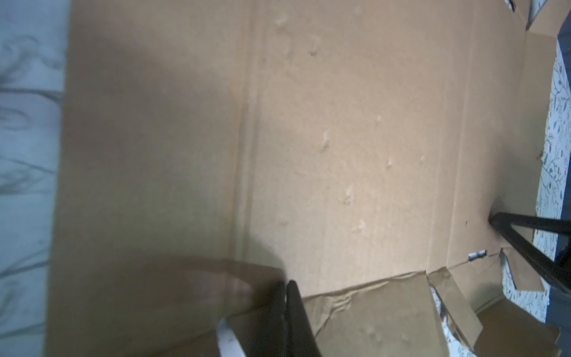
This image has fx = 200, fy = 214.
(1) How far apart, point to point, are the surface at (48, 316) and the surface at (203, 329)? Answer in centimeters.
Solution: 4.9 cm
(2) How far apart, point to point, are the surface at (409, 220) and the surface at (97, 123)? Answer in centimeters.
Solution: 17.6 cm
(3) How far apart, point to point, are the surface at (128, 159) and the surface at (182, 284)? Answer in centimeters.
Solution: 4.8 cm
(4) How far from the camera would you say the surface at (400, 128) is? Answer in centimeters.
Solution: 13.3 cm
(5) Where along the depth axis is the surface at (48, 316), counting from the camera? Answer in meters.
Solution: 0.062 m
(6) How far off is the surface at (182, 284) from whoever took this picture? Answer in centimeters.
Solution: 7.9 cm
